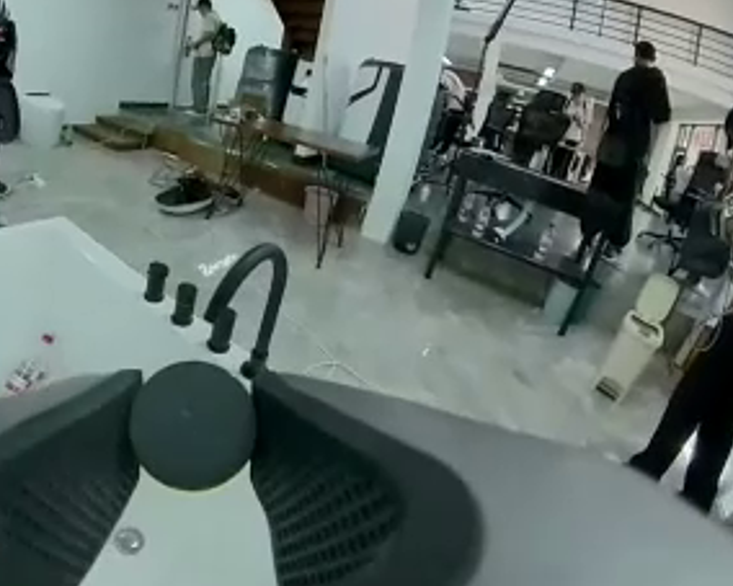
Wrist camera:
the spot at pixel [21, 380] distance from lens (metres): 0.83
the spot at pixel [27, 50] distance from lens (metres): 2.53
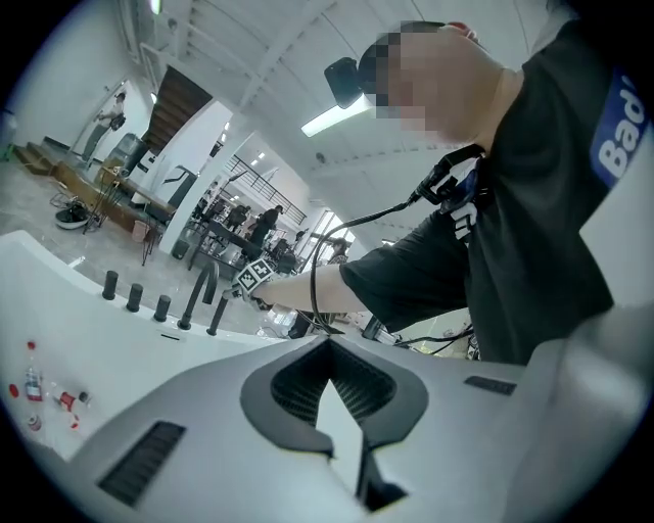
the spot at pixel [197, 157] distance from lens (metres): 2.75
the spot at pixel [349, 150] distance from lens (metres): 2.17
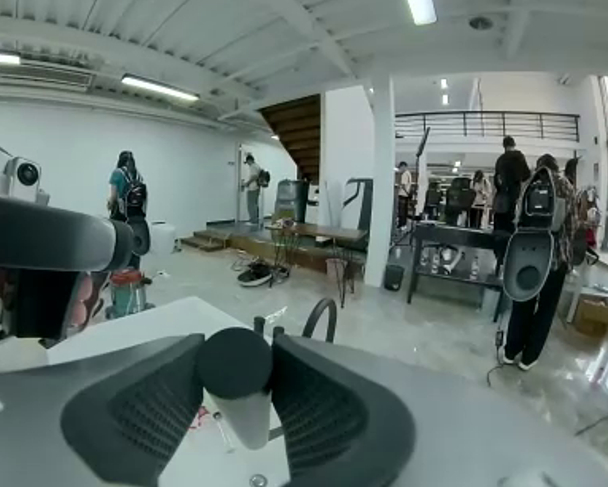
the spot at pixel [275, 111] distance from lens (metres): 4.26
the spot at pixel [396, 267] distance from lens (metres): 3.12
